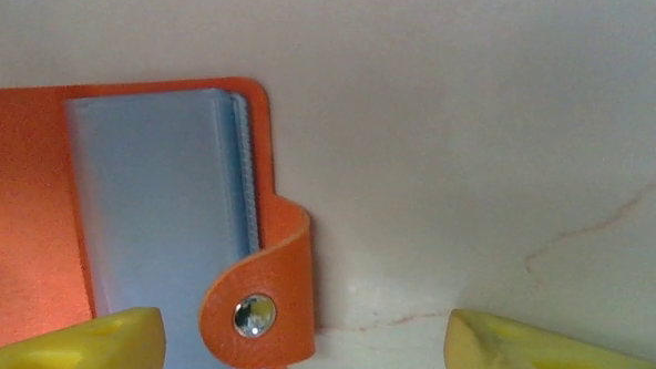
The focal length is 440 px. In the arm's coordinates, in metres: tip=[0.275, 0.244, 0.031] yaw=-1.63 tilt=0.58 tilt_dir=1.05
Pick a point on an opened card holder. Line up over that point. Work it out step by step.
Opened card holder: pixel (13, 196)
Where the gripper would land: (341, 295)
Offset right in the image ≈ -0.100 m
Offset up in the image ≈ 0.018 m
Image right, in the arm's axes = (cos(yaw), sin(yaw)) = (cos(-1.63), sin(-1.63)) = (-0.059, -0.998)
Image up, in the arm's axes = (-sin(yaw), cos(yaw)) = (0.998, -0.059)
Move = offset right · image right + offset up · image up = -0.100 · (-0.059, -0.998) + 0.018 · (0.998, -0.059) = (0.024, 0.099) m
New position = tip + move = (0.275, 0.244) + (0.024, 0.099) = (0.299, 0.343) m
Length of the move = √(0.024² + 0.099²) = 0.102 m
Lined up before the move (within 0.02 m)? 0.102 ≥ 0.02, so no
